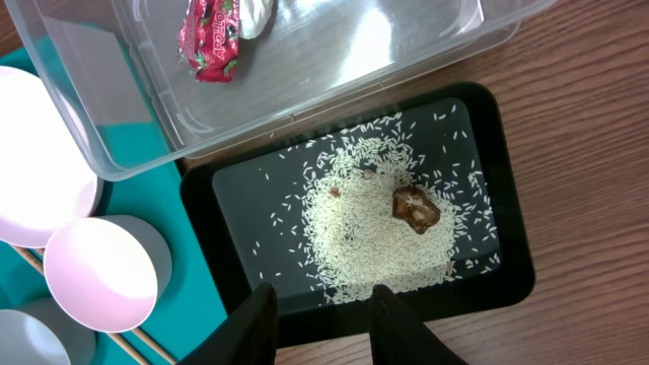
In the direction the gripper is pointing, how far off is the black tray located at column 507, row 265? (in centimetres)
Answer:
About 17 centimetres.
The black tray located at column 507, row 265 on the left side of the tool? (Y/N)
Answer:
N.
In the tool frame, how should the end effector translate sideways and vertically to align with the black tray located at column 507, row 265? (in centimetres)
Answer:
Right 17 centimetres; down 12 centimetres.
